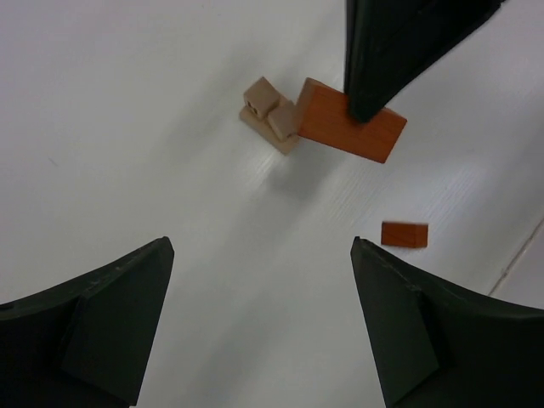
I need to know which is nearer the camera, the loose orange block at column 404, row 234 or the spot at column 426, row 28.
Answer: The spot at column 426, row 28.
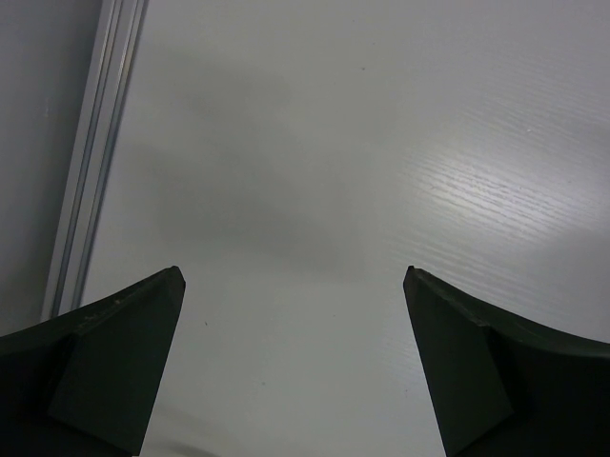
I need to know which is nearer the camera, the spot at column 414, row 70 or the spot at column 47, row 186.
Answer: The spot at column 414, row 70.
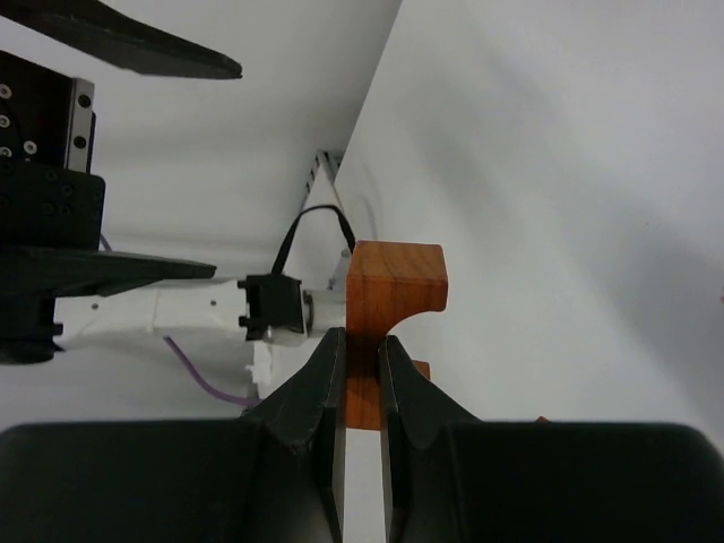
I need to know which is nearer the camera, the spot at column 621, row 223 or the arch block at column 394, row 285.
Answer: The arch block at column 394, row 285.
